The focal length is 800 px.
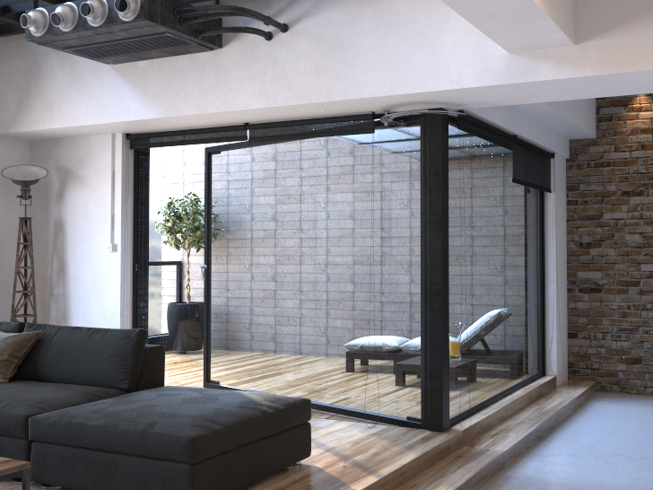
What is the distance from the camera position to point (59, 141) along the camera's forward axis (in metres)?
6.52

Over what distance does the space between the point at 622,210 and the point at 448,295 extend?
3103mm

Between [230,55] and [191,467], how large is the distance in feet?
9.18

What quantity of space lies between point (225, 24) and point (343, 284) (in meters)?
1.94

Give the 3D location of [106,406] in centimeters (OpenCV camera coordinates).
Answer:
(-108, 80, 400)

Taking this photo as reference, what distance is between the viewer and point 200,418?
369 centimetres

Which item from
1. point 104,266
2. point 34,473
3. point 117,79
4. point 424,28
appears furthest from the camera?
point 104,266

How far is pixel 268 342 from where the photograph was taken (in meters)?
6.27

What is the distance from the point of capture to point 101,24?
4782mm

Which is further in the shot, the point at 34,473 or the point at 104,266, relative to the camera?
the point at 104,266

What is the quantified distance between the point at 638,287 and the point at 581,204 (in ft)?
3.12

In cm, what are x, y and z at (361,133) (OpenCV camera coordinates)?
(23, -74, 525)

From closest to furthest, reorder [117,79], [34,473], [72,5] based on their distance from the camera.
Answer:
[34,473]
[72,5]
[117,79]

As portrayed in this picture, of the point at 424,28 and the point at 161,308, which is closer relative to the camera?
the point at 424,28

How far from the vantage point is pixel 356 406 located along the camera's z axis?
557cm

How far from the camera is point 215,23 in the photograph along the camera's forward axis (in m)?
5.18

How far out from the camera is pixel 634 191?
7.33 metres

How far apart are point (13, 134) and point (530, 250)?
439 cm

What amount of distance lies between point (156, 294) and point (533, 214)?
4736 millimetres

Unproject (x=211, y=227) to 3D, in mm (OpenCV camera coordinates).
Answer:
(-978, -150, 6839)

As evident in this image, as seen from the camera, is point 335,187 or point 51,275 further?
point 51,275

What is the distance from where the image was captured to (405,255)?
207 inches

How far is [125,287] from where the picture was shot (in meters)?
6.23
